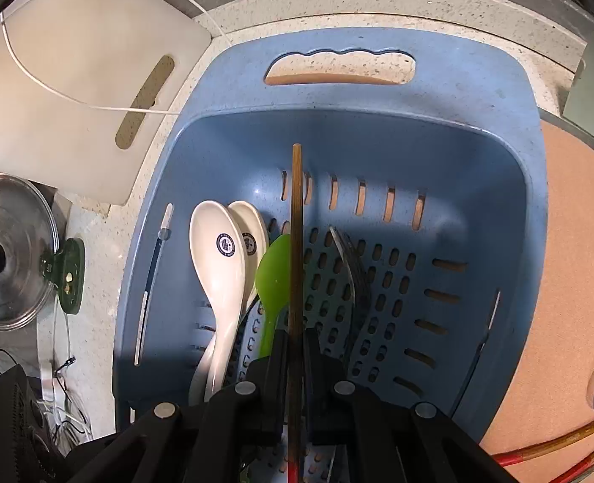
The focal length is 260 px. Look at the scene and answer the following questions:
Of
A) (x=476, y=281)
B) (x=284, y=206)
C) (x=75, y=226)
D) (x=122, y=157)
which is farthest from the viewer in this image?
(x=75, y=226)

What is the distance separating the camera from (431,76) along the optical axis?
80 mm

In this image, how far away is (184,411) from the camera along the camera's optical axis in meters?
0.06

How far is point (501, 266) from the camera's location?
0.07m

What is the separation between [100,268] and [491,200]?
15.87 inches

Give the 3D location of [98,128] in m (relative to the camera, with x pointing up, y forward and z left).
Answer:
(0.138, 0.214, 0.224)

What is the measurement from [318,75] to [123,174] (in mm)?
244

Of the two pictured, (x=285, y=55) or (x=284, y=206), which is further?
(x=284, y=206)

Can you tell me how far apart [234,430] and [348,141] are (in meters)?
0.12

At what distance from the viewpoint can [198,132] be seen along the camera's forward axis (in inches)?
5.23

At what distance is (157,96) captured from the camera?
10.31 inches

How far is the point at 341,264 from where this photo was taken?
15.4 cm

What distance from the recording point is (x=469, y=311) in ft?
0.31

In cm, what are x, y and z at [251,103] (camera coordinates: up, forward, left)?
(6.7, 11.2, 2.1)

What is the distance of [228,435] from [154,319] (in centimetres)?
11.2

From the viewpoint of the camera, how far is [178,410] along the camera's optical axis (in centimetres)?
6.0

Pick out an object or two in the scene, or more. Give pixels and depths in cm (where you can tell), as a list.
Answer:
- wooden chopstick (296, 247): 11.4 cm
- blue basket (378, 39)
- worktop (581, 230)
- metal fork (353, 281): 14.4 cm

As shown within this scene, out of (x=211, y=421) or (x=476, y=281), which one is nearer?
(x=211, y=421)
